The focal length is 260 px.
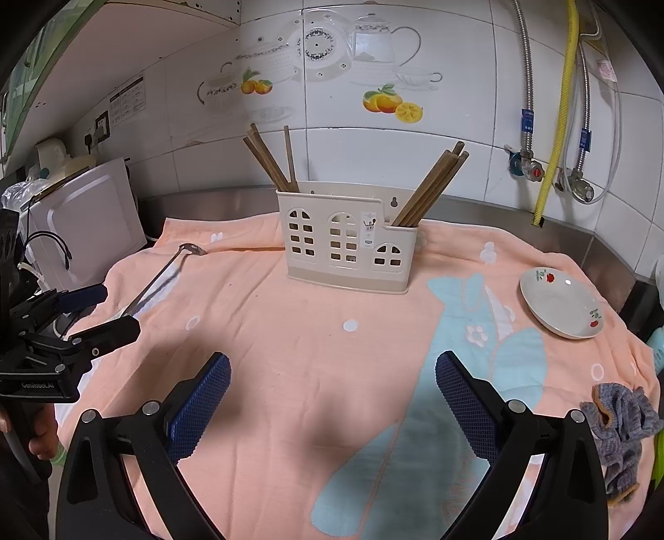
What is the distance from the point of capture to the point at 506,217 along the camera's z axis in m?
0.374

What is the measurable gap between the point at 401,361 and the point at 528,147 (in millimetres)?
396

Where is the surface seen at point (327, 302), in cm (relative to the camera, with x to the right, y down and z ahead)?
(-0.5, 2.8, 35.7)

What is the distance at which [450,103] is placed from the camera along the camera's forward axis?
12.12 inches

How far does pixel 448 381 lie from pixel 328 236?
0.269 metres

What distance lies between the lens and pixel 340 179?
434mm

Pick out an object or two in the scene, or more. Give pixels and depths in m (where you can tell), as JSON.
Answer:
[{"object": "yellow hose", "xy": [564, 112]}, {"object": "white saucer", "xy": [560, 301]}, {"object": "cream utensil holder", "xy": [349, 245], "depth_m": 0.340}, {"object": "long metal ladle", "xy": [191, 249], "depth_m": 0.434}, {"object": "grey rag", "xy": [623, 432]}]

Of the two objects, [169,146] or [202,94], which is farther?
[169,146]

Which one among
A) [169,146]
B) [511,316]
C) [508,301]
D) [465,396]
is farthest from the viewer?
[169,146]

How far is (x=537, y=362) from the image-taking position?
24.0 centimetres

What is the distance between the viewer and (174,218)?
0.521m

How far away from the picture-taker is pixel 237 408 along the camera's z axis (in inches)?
8.85

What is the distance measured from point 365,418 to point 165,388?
0.226m

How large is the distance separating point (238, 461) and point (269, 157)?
0.343 meters

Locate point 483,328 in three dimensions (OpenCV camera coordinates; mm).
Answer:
(209, 64, 303)

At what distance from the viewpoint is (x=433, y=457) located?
0.584 feet

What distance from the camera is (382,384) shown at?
250 mm

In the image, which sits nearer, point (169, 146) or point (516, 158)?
point (516, 158)
